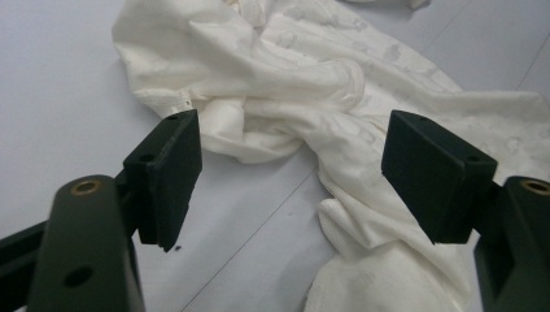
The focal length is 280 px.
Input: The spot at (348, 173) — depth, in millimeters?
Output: 182
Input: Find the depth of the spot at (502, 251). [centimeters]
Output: 6.8
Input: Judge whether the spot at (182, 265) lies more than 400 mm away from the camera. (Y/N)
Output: N
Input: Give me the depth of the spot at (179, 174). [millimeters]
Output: 90
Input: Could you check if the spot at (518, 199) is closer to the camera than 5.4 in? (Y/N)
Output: Y
